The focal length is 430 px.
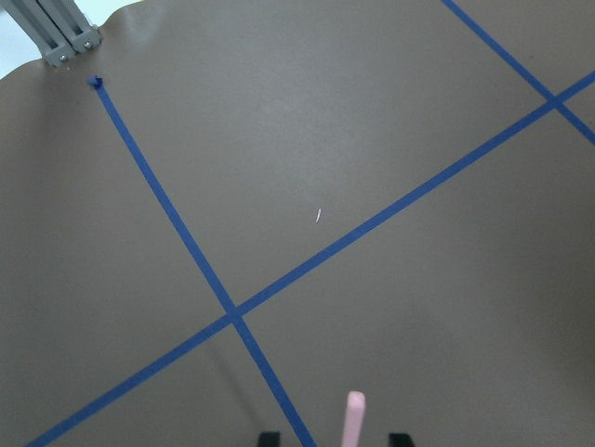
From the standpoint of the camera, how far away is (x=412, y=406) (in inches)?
14.20

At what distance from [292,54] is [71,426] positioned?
439 millimetres

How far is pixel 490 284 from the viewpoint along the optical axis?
38.9cm

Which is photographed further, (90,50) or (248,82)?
(90,50)

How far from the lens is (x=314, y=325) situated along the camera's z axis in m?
0.391

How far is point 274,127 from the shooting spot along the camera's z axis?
1.533 ft

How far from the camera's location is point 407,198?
0.425 m

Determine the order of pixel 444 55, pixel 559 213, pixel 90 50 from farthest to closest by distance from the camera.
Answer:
pixel 90 50 > pixel 444 55 > pixel 559 213

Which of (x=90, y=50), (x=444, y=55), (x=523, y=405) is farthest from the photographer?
(x=90, y=50)

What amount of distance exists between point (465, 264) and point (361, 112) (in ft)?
0.627

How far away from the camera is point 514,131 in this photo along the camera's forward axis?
17.27 inches

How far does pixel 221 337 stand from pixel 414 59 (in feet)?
1.184

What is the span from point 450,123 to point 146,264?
34.2 centimetres

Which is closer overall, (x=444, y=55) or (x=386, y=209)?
(x=386, y=209)

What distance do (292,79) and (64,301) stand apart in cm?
33.3

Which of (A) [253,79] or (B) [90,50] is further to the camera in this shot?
(B) [90,50]

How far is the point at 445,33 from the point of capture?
0.489 metres

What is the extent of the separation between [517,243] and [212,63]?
382 mm

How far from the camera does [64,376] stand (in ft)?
1.298

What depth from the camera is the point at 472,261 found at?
0.397 m

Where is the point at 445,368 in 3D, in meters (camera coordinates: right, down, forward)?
(0.126, 0.125, 0.368)

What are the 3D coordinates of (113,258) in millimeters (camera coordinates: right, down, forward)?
(-185, 36, 432)

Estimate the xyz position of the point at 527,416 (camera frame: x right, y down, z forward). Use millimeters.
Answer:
(187, 159, 350)
